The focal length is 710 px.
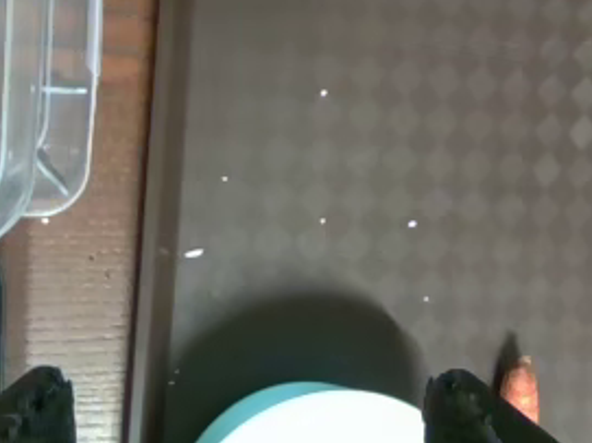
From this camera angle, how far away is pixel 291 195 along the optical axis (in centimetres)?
28.8

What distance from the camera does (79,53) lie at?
258 millimetres

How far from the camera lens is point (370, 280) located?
302 millimetres

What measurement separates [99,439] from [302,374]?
8.4cm

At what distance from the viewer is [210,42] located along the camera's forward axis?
0.272m

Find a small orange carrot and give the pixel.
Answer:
(521, 387)

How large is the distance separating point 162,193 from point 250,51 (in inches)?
2.59

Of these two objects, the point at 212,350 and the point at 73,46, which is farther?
the point at 212,350

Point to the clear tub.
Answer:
[16,3]

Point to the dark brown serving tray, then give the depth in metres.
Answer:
(483,90), 0.310 metres

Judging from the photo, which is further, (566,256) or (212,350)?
(566,256)

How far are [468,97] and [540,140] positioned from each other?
0.040 metres

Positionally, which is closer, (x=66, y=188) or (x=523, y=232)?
(x=66, y=188)

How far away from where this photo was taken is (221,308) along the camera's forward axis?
28.4 centimetres

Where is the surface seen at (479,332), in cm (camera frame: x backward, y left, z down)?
(-32.0, -7.9, 4.8)

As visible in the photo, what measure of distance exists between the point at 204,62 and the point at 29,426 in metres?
0.210

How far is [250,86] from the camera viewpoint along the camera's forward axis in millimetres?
278

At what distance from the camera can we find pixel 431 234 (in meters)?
0.309

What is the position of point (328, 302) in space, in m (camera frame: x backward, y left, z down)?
(-0.297, -0.013, 0.032)

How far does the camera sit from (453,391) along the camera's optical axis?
9.1cm
